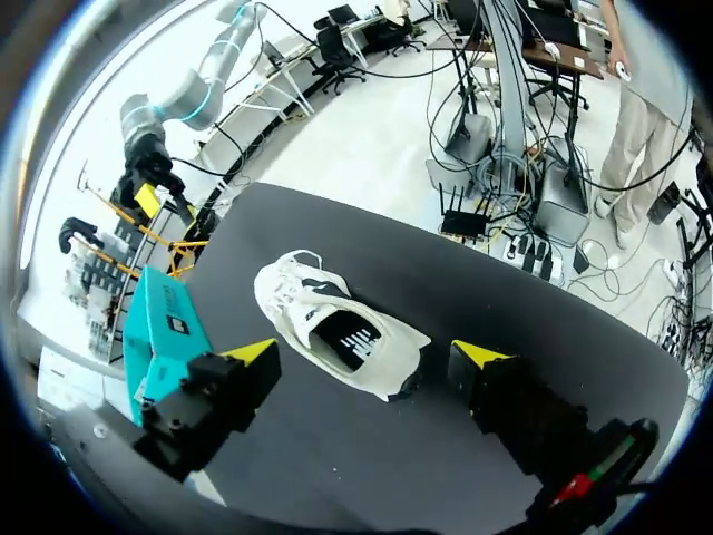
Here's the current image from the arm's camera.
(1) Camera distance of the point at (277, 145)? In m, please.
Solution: 2.50 metres
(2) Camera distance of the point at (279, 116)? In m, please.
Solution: 2.79 metres
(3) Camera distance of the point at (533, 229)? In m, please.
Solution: 0.81 metres
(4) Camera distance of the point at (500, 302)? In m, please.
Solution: 0.24 metres
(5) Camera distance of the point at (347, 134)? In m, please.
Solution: 1.93 metres
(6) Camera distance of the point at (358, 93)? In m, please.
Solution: 2.28 metres
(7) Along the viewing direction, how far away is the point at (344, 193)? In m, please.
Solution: 1.58 metres
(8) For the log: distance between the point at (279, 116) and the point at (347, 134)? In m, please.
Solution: 1.67 metres
